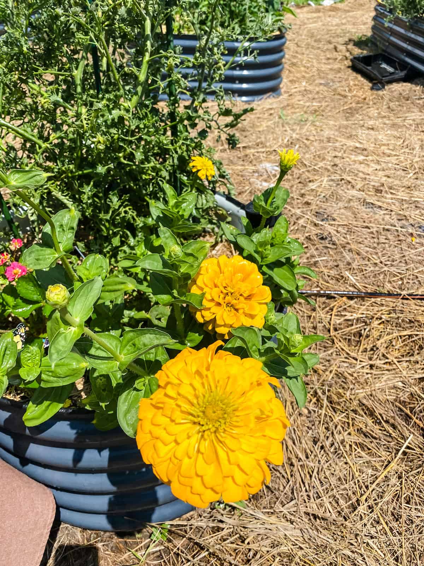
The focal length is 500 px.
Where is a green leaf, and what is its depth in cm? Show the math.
Location: (131, 405)
Edges: (125, 433), (134, 376)
Apparent size = sqrt((134 - 125)^2 + (433 - 376)^2) = 58 px
Real size: about 4.6 cm
Distance from the camera = focal length * real size / apparent size = 500 * 4.6 / 58 = 39.7 cm
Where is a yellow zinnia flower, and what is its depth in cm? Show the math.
Location: (212, 426)
Edges: (207, 505), (215, 342)
Apparent size = sqrt((215 - 207)^2 + (505 - 342)^2) = 163 px
Real size: about 11.4 cm
Distance from the camera = focal length * real size / apparent size = 500 * 11.4 / 163 = 35.0 cm
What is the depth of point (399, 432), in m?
0.58
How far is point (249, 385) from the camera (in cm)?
35.3
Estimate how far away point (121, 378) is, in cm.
41.2
